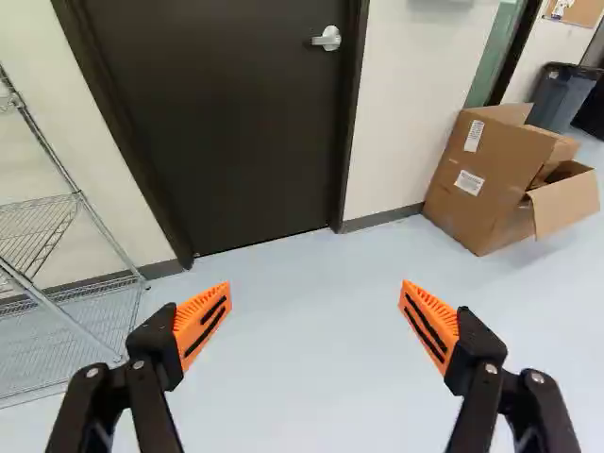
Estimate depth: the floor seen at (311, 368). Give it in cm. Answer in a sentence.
From where the picture was taken, the floor seen at (311, 368) is about 85.7 centimetres away.
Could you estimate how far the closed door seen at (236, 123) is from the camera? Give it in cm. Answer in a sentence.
The closed door seen at (236, 123) is at a depth of 99.0 centimetres.
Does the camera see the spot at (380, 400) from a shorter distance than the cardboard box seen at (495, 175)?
Yep.
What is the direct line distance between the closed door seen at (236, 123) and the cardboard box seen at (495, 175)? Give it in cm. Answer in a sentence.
Taking depth into account, the closed door seen at (236, 123) and the cardboard box seen at (495, 175) are 126.1 centimetres apart.
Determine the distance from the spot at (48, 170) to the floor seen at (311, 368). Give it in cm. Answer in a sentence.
Taking depth into account, the spot at (48, 170) and the floor seen at (311, 368) are 125.5 centimetres apart.
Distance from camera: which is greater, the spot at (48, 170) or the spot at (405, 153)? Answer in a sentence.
When the spot at (48, 170) and the spot at (405, 153) are compared by camera distance, the farther is the spot at (405, 153).
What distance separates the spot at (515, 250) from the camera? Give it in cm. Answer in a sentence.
The distance between the lens and the spot at (515, 250) is 132.2 centimetres.
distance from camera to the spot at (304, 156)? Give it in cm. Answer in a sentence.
Seen from the camera, the spot at (304, 156) lies at a depth of 117.7 centimetres.
